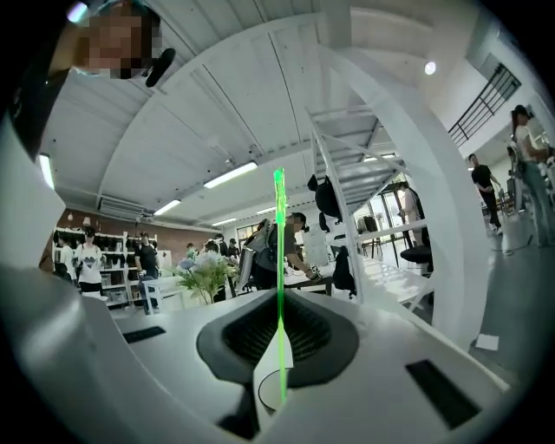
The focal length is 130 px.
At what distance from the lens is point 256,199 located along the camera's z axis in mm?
4658

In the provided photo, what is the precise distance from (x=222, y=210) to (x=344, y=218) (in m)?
4.995

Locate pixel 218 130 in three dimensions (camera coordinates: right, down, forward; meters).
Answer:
(-0.980, -1.473, 1.749)

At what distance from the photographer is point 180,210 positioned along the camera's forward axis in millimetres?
4150

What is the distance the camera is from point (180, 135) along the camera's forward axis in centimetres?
158.3

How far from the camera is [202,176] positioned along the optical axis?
9.138ft

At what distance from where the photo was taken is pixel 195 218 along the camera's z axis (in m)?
5.037

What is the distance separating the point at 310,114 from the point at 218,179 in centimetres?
220.8

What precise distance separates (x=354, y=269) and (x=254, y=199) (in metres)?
4.367

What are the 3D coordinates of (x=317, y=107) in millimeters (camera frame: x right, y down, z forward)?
(591, -1800, 1623)

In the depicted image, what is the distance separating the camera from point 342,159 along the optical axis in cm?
135.9

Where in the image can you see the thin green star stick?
[279, 261]

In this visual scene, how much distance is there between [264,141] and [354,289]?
2.562m

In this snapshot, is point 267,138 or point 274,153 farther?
point 274,153

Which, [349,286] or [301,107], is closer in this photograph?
[349,286]

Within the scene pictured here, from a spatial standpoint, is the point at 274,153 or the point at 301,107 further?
the point at 274,153

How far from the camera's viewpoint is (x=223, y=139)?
1.936 metres

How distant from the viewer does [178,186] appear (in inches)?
111.88
